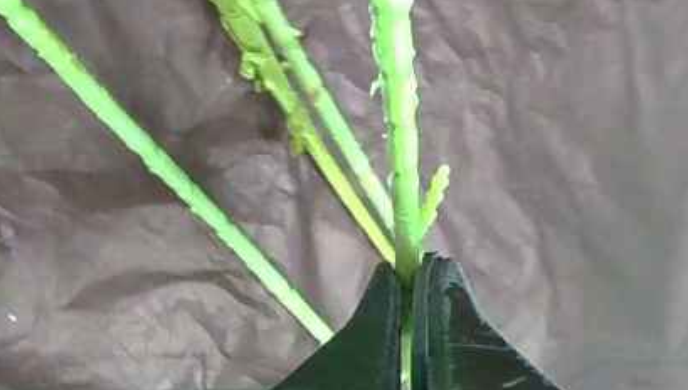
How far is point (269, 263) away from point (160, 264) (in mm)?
27

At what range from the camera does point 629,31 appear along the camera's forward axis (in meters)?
0.25

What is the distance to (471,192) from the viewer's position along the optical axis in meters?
0.23

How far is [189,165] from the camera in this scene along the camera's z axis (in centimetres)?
18.0

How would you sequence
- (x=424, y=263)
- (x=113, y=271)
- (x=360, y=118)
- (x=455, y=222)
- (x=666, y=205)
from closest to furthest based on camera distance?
(x=424, y=263)
(x=113, y=271)
(x=360, y=118)
(x=455, y=222)
(x=666, y=205)

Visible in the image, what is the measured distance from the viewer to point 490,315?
0.25 m

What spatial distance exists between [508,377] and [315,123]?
0.390ft

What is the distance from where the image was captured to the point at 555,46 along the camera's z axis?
9.28 inches

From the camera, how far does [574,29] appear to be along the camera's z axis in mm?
238

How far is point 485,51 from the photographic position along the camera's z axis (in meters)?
0.22

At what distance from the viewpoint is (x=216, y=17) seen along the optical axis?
176 mm

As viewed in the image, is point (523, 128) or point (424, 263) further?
point (523, 128)

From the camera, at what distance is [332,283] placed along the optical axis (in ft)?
0.69

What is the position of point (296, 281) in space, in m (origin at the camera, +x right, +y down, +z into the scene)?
(-0.012, 0.024, 0.204)

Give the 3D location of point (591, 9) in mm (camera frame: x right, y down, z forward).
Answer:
(85, -63, 239)

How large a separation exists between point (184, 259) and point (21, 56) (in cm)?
5.9

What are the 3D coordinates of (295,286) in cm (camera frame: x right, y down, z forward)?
(-1.3, 2.5, 20.4)

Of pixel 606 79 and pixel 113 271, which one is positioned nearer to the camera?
pixel 113 271

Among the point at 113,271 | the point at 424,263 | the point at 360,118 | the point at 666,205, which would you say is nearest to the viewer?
the point at 424,263

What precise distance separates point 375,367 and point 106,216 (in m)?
0.10

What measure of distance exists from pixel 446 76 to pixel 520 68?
30 millimetres

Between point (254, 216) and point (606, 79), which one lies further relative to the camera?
point (606, 79)

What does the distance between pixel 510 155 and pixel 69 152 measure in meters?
0.14
